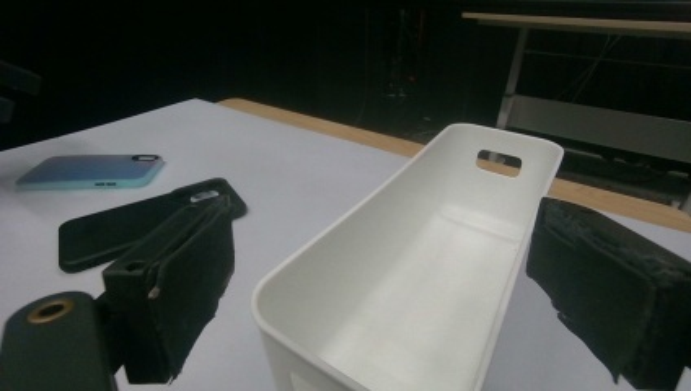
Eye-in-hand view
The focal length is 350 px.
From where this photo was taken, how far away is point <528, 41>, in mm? 1560 millimetres.
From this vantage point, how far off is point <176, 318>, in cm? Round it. 7 centimetres from the camera.
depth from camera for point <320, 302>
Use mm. Roughly 210 millimetres from the viewpoint.
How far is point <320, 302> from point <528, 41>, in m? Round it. Best guess: 1.76 metres.
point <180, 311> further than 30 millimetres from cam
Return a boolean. true
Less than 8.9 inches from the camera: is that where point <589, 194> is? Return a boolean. false
